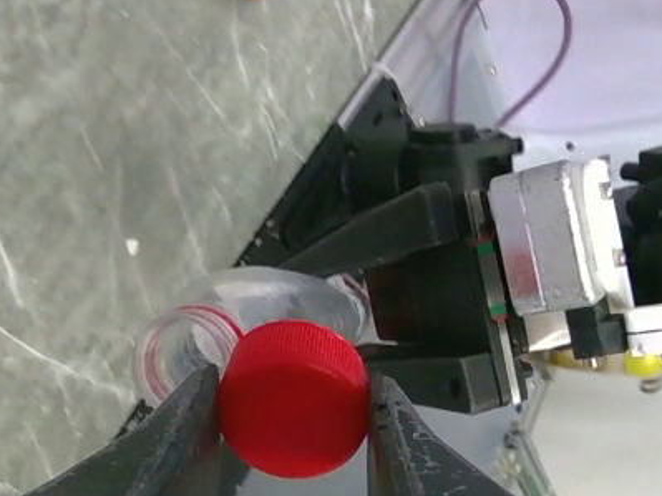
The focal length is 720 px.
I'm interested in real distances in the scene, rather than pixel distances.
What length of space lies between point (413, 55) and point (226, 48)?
24.6 cm

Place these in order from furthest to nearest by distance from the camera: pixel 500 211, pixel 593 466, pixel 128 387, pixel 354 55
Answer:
pixel 593 466, pixel 354 55, pixel 128 387, pixel 500 211

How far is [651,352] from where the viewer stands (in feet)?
0.657

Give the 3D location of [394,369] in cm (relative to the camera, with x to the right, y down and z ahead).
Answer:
(2.4, 4.7, 27.6)

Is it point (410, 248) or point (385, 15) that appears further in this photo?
point (385, 15)

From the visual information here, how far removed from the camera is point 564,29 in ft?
2.512

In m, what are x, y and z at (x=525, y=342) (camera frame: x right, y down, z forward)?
(0.070, 0.034, 0.257)

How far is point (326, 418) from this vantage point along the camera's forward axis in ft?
0.457

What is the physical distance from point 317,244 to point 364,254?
0.073 ft

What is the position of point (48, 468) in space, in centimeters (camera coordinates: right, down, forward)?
(-16.6, 13.0, 41.2)

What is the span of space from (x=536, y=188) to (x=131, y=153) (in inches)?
12.22

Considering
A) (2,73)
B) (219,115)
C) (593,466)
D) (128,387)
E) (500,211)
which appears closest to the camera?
(500,211)

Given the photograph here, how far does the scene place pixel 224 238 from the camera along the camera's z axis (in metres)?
0.516

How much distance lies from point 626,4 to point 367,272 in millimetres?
546

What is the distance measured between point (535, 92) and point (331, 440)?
0.767 m

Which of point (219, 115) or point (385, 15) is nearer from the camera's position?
point (219, 115)

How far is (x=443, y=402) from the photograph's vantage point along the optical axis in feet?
0.854

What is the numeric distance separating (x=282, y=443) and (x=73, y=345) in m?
0.319

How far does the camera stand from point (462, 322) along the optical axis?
264 millimetres

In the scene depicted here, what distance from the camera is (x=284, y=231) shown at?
0.562 m

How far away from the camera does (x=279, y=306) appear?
0.867ft

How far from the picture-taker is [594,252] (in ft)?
0.672

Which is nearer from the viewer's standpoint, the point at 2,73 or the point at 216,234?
the point at 2,73
